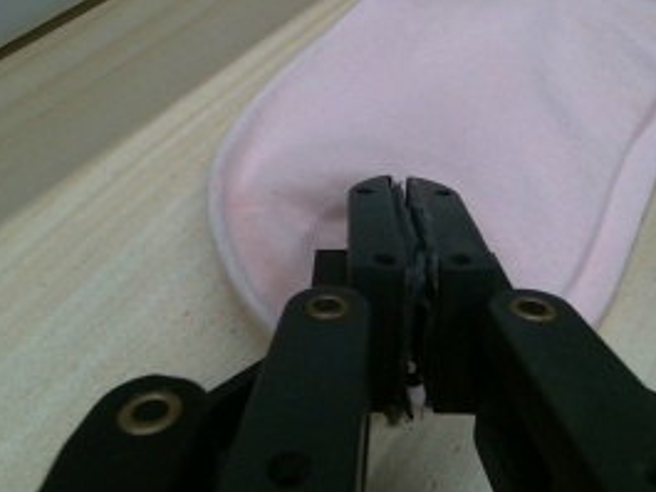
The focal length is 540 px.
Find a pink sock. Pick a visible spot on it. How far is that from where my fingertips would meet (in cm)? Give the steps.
Where the fingertips would meet: pixel (399, 233), depth ≈ 11.4 cm
Pink sock: pixel (493, 80), depth ≈ 13.6 cm
Ahead = object depth − fingertip depth = 13.6 − 11.4 = 2.2 cm
Right of the fingertips ≈ 2.6 cm
Down from the fingertips ≈ -3.7 cm
Distance = √(ahead² + right² + down²) = √(2.2² + 2.6² + (-3.7)²) = 5.0 cm
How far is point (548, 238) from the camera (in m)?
0.11
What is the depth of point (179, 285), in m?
0.11
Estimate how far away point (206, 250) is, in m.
0.11
